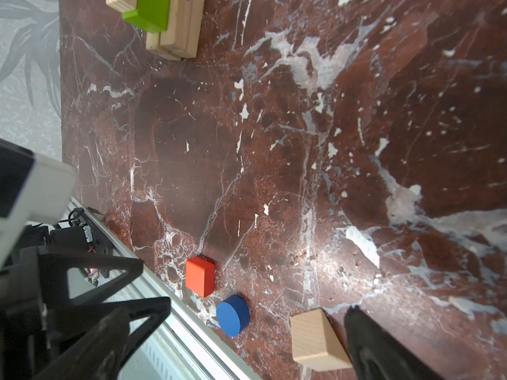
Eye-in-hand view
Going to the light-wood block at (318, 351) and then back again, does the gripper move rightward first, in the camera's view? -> yes
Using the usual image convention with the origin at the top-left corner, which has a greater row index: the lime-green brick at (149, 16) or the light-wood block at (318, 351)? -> the light-wood block
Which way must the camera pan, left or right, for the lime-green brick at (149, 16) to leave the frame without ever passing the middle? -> right
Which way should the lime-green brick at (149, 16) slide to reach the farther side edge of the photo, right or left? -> right
